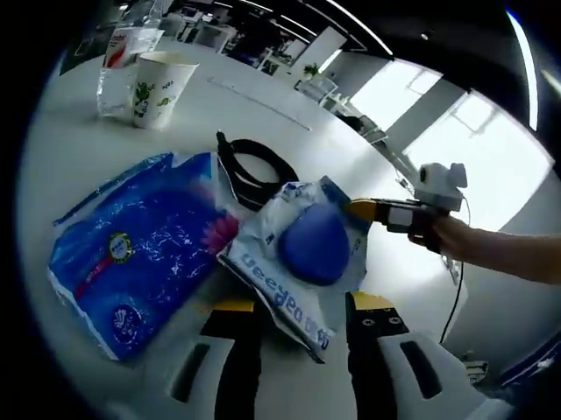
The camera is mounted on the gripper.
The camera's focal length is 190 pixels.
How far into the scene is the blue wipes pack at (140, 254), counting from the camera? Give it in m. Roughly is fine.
0.08 m.
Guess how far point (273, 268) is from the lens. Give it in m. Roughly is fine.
0.13 m.
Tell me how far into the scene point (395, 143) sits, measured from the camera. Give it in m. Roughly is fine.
2.48 m.
